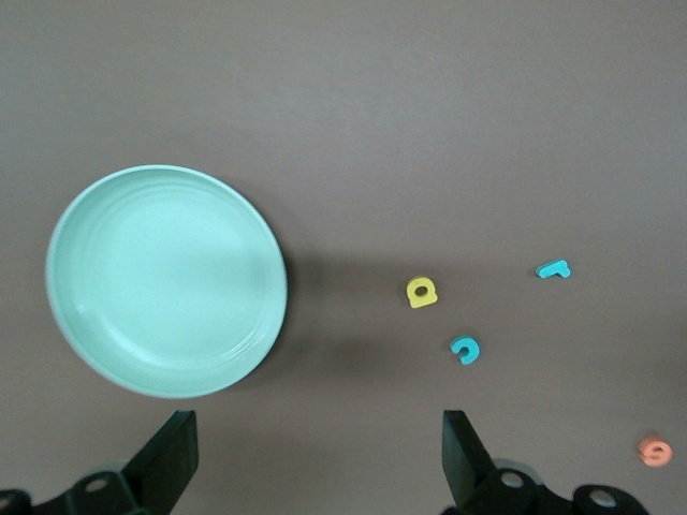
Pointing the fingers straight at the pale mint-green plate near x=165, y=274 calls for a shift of 15 cm left and 3 cm up.
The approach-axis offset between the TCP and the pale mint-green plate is 20 cm.
